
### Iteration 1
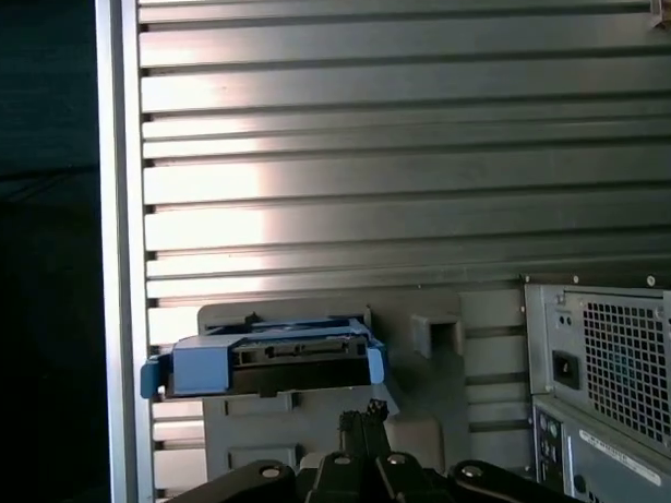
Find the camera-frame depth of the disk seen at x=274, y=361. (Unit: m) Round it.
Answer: 0.21 m, roughly.

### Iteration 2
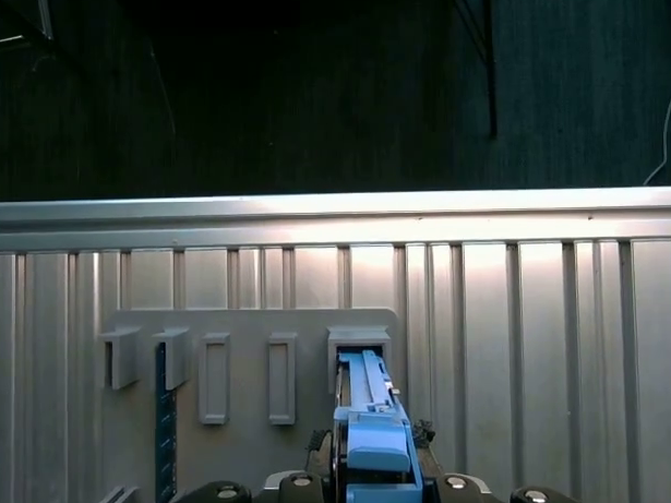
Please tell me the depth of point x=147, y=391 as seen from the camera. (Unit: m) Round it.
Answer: Approximately 0.30 m.
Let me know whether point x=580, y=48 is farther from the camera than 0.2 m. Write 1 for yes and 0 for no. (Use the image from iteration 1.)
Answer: 1

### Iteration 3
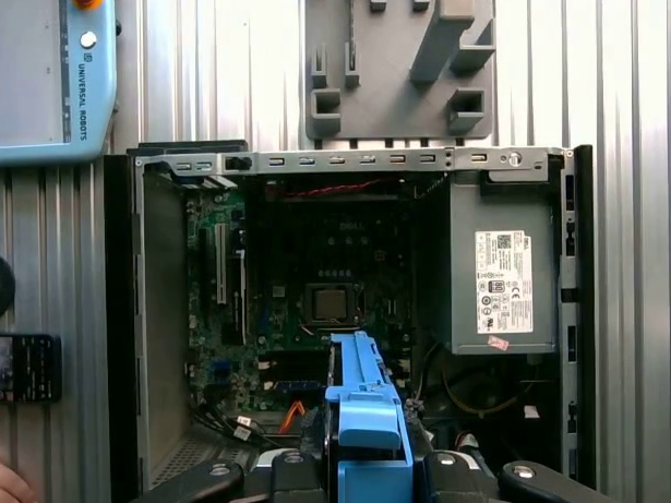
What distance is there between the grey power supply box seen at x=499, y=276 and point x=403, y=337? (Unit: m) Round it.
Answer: Looks like 0.17 m.
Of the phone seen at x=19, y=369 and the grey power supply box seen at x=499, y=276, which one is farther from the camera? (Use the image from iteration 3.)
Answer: The phone.

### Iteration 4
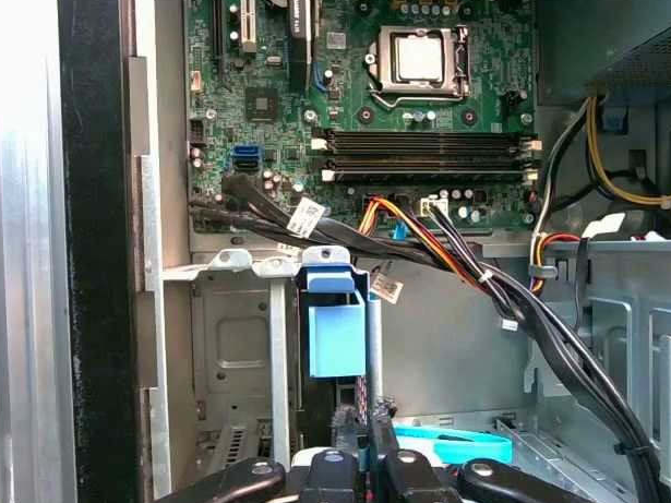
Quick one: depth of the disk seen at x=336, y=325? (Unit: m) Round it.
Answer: 0.16 m.
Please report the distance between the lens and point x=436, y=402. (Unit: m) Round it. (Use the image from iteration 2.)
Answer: I'd say 0.30 m.
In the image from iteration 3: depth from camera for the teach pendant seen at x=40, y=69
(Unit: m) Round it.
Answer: 0.46 m.
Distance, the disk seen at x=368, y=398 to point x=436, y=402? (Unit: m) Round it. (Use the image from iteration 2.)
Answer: 0.14 m
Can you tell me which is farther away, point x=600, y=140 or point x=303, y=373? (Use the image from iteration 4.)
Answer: Point x=600, y=140 is deeper.
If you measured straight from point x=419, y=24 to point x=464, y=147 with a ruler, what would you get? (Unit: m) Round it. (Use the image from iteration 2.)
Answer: Best guess: 0.34 m.
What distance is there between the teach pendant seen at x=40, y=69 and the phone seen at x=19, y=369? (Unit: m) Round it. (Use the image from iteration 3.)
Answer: Somewhere around 0.33 m.
